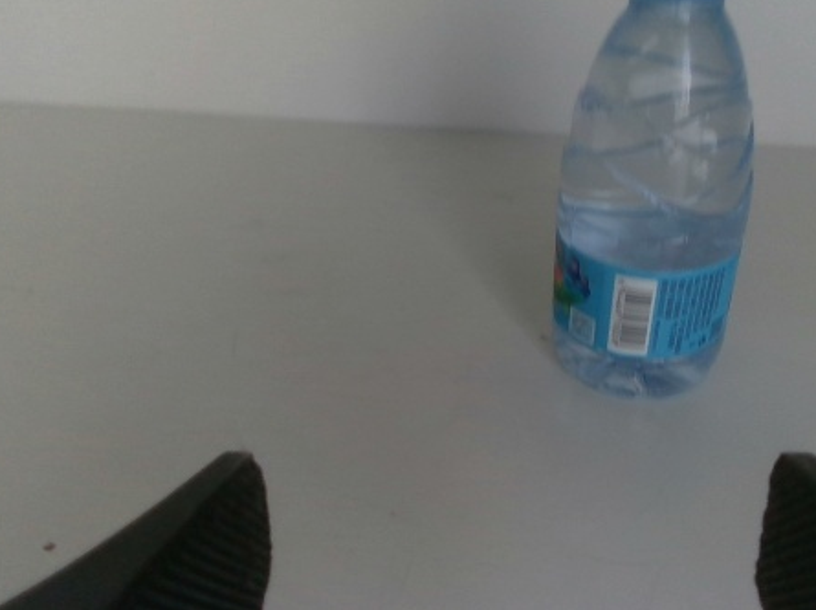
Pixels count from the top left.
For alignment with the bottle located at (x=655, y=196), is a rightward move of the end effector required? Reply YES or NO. YES
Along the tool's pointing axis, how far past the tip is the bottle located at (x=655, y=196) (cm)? 17 centimetres
